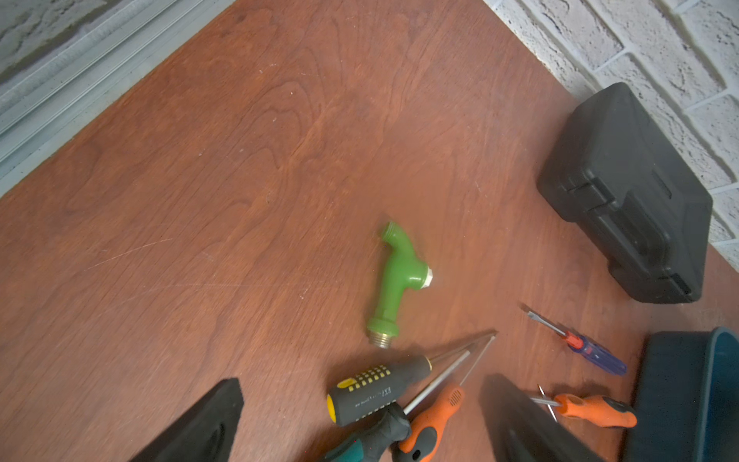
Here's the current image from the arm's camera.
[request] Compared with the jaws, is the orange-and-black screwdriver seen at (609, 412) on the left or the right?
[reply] Right.
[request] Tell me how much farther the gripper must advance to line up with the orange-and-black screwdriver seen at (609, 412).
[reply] 115 millimetres.
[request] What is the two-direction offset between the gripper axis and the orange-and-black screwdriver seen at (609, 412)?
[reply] Right 279 millimetres, down 213 millimetres.
